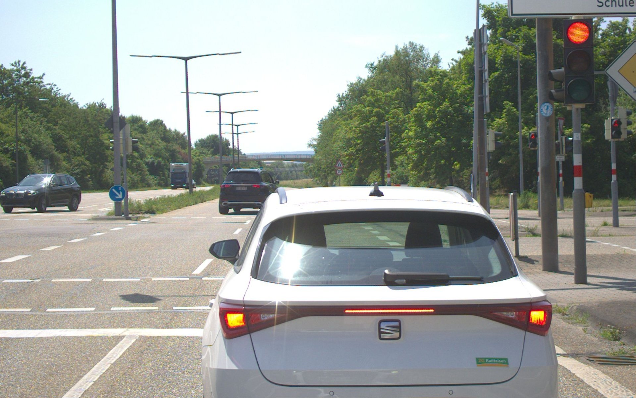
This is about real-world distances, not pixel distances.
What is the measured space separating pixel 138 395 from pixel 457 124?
58222 millimetres

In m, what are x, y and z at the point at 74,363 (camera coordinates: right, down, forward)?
(-1.94, 1.34, 9.13)

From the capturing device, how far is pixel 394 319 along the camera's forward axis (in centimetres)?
480

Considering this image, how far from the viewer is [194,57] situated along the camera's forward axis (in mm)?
70023

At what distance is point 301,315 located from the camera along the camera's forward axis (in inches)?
188

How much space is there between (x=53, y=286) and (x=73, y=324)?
13.9ft

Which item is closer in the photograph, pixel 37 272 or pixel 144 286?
pixel 144 286

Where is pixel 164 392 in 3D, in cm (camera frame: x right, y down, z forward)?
(-107, 139, 804)

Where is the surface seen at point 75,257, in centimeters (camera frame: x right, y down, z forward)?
(-446, 116, 2106)

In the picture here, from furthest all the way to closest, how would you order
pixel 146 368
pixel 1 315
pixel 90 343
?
pixel 1 315, pixel 90 343, pixel 146 368

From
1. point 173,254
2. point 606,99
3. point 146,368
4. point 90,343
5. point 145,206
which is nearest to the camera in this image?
point 146,368

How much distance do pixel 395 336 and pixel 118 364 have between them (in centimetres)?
482

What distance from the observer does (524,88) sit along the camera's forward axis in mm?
60767

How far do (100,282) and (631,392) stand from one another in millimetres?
9777

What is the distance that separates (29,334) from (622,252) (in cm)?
1355

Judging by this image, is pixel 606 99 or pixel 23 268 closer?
pixel 606 99

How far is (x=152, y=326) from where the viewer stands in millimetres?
11409

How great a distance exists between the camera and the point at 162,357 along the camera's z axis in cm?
952

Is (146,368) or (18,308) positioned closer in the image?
(146,368)

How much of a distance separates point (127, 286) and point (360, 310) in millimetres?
11050

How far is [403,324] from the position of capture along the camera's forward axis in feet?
15.7

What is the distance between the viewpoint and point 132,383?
8327 millimetres

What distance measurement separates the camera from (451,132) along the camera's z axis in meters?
64.7
